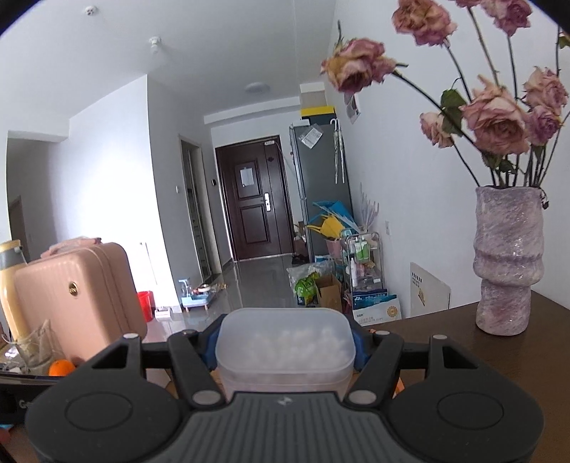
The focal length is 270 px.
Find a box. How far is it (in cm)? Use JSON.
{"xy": [329, 288], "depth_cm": 211.1}
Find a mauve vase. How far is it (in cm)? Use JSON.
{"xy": [509, 238], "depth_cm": 28.2}
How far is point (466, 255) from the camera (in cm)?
77.2
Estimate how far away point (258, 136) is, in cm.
431.0
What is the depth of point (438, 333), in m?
0.393
